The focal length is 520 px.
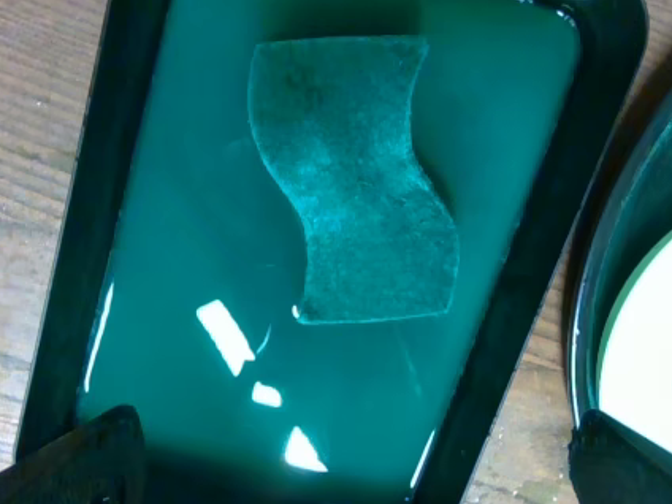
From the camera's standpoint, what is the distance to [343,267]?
0.22 meters

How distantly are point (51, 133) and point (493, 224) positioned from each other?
19.9cm

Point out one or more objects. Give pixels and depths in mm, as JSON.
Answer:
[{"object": "rectangular tray", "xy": [544, 286], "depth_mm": 218}, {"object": "teal sponge", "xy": [355, 190], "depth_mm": 210}]

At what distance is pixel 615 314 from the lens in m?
0.24

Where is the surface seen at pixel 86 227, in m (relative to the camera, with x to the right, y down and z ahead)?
(-0.098, -0.010, 0.207)

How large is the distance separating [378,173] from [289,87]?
1.88 inches

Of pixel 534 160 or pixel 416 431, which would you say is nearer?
pixel 534 160

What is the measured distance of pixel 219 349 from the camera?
0.806 feet

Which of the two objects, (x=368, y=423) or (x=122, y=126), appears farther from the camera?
(x=368, y=423)

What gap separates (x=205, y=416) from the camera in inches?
9.97

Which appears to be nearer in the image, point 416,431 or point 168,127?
point 168,127

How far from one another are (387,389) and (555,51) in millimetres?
174

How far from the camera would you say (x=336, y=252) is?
0.22 m

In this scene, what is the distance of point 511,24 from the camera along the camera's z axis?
0.22m

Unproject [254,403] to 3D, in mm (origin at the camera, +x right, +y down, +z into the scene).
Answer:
(-40, 74, 253)

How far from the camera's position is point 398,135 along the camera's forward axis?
0.670 feet

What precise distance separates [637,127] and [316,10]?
15.5cm

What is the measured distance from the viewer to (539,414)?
0.861 ft
